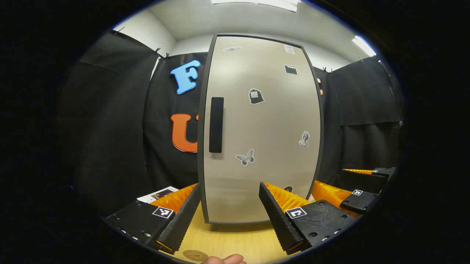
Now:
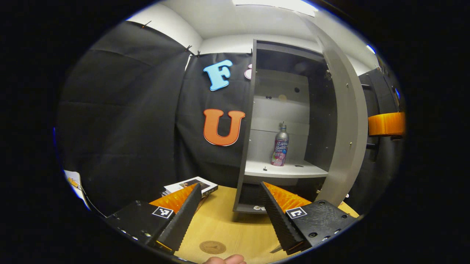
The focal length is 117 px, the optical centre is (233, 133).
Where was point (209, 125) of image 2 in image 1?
[177, 131]
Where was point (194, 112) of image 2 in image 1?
[161, 118]
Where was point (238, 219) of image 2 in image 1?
[215, 229]
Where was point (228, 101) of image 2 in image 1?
[195, 104]
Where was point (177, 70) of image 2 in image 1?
[144, 75]
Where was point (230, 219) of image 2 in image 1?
[207, 229]
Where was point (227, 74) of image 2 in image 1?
[195, 76]
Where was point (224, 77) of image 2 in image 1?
[191, 78]
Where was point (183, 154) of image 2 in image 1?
[154, 163]
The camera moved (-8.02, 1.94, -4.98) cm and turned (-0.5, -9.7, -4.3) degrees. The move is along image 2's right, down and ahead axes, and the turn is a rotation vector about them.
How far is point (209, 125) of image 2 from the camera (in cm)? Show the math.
In image 1: (177, 131)
Lens distortion: too large to triangulate
Depth by eye ~ 84.0 cm
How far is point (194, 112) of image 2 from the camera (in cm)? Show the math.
In image 1: (161, 118)
Lens distortion: too large to triangulate
Depth by eye ~ 85.6 cm
